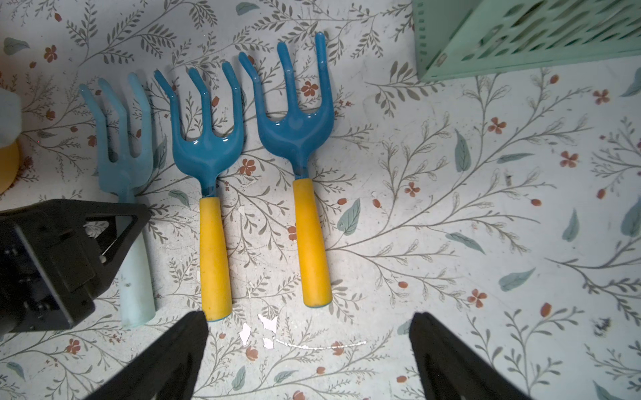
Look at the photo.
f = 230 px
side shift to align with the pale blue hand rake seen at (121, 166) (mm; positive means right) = -196
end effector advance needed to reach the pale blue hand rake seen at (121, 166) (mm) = 154
